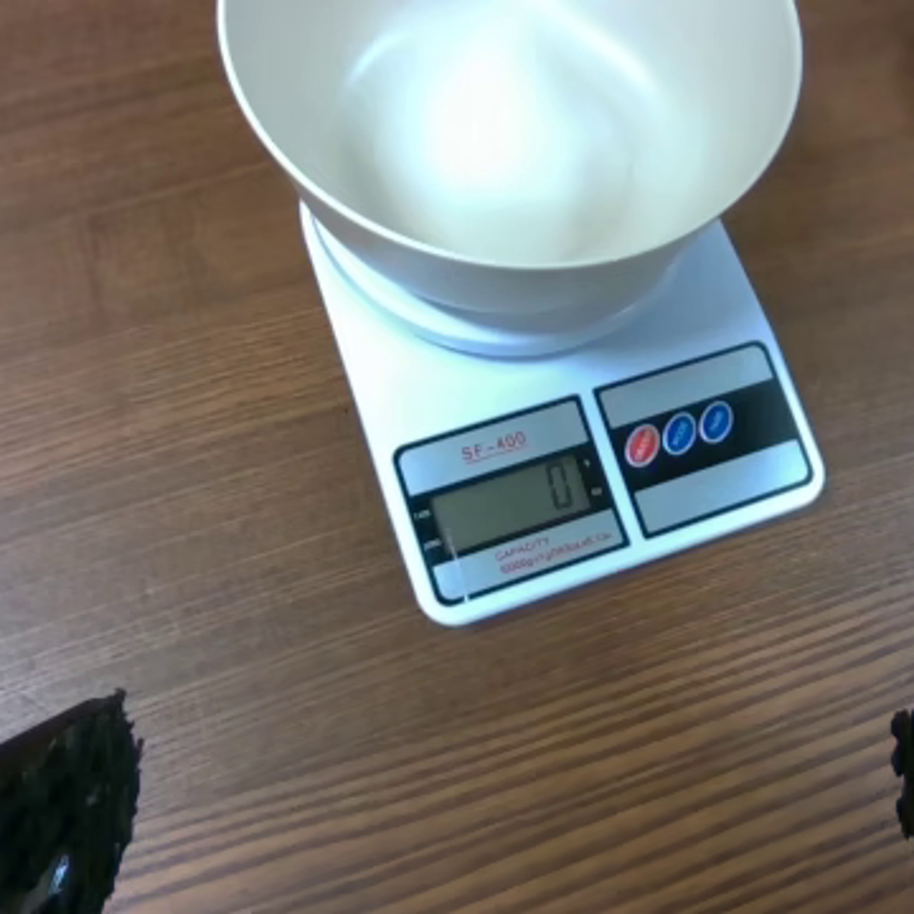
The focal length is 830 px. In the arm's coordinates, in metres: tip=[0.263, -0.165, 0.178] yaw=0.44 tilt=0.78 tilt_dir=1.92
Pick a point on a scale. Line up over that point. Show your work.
Scale: at (582, 448)
Going straight down, the gripper lands at: (485, 735)
Offset right in the picture ~ 0.031 m
Offset up in the picture ~ 0.095 m
Picture right, in the arm's axes = (cos(yaw), sin(yaw)) = (cos(0.44), sin(0.44)) = (0.905, 0.426)
Picture up, in the arm's axes = (-sin(yaw), cos(yaw)) = (-0.426, 0.905)
Move = offset right * picture right + offset up * picture up = 0.031 * (0.905, 0.426) + 0.095 * (-0.426, 0.905) = (-0.012, 0.099) m
Goal = tip + move = (0.263, -0.165) + (-0.012, 0.099) = (0.251, -0.066) m
Distance to move = sqrt((-0.012)**2 + 0.099**2) = 0.100 m
Lined up before moving (within 0.02 m)? 0.100 >= 0.02, so no
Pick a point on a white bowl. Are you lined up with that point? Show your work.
White bowl: at (516, 140)
Going straight down, the gripper lands at: (485, 735)
Offset right in the picture ~ 0.006 m
Offset up in the picture ~ 0.202 m
Picture right, in the arm's axes = (cos(yaw), sin(yaw)) = (cos(0.44), sin(0.44)) = (0.905, 0.426)
Picture up, in the arm's axes = (-sin(yaw), cos(yaw)) = (-0.426, 0.905)
Move = offset right * picture right + offset up * picture up = 0.006 * (0.905, 0.426) + 0.202 * (-0.426, 0.905) = (-0.081, 0.185) m
Goal = tip + move = (0.263, -0.165) + (-0.081, 0.185) = (0.182, 0.020) m
Distance to move = sqrt((-0.081)**2 + 0.185**2) = 0.202 m
Lined up (within 0.02 m)? 0.202 >= 0.02, so no
